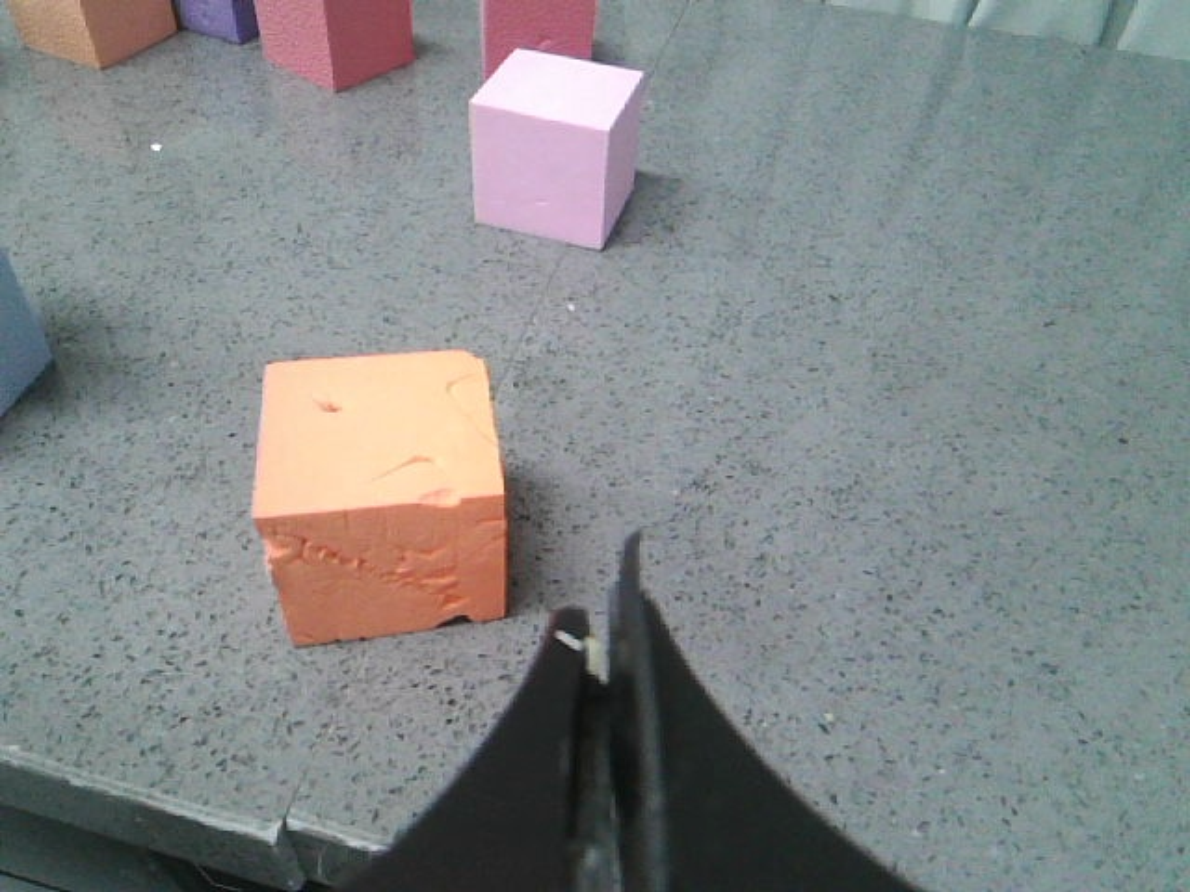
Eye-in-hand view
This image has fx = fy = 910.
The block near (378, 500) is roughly 0.062 metres across.
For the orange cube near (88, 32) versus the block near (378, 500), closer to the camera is the block.
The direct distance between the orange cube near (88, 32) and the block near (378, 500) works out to 0.419 metres.
